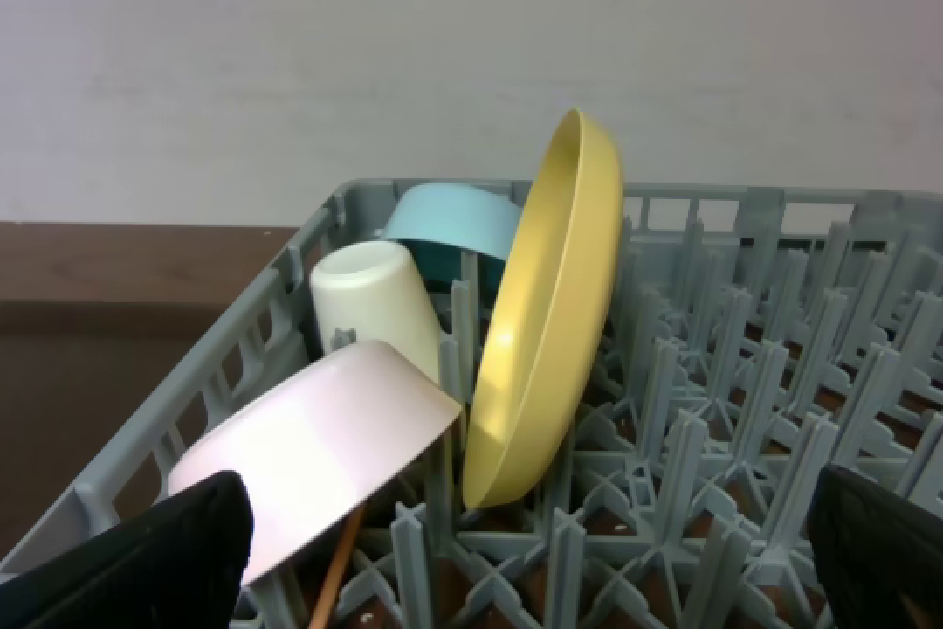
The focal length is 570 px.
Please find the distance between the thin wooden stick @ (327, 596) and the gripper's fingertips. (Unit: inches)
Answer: 7.1 inches
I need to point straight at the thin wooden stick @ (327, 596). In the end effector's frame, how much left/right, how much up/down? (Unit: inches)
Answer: Left by 3.2 inches, then down by 5.3 inches
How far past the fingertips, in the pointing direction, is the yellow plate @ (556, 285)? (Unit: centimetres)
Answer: 9.6 centimetres
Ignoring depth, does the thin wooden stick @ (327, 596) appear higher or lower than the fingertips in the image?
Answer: Lower
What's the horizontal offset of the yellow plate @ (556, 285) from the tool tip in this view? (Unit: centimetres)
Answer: Right by 1.1 centimetres
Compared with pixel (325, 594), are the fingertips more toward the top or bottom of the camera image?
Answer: Top
